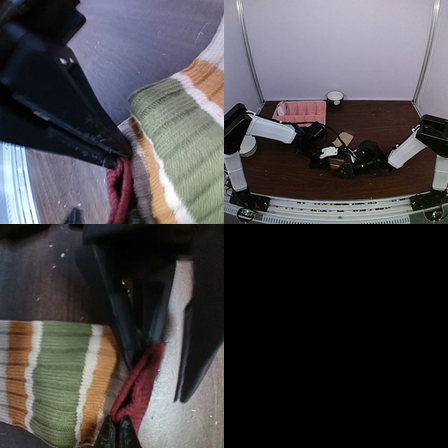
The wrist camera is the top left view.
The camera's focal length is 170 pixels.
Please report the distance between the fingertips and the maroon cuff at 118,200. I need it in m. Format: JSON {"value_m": 0.015}
